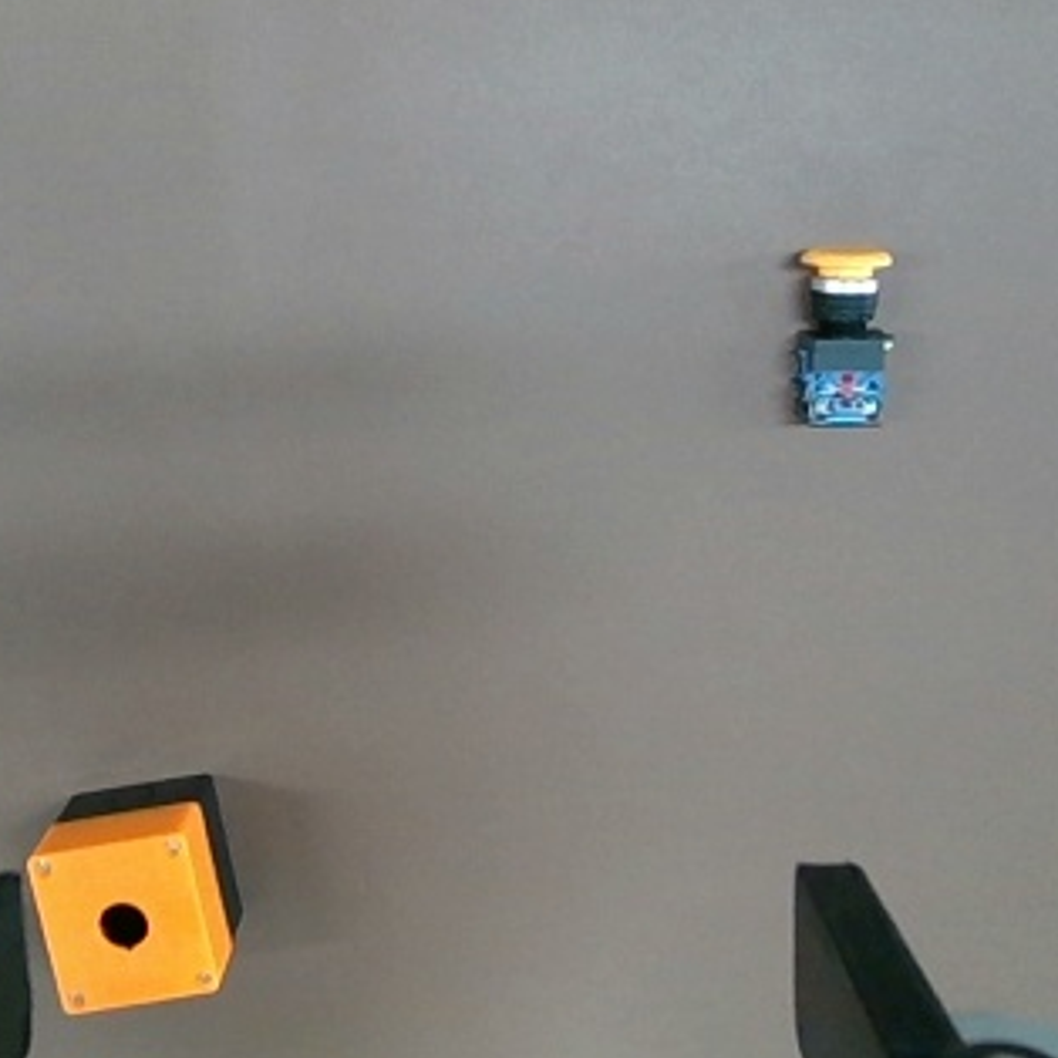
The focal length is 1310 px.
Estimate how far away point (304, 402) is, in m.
0.60
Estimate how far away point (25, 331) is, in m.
0.59
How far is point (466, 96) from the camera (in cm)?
57.5
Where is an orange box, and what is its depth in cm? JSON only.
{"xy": [133, 867], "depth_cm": 56.9}
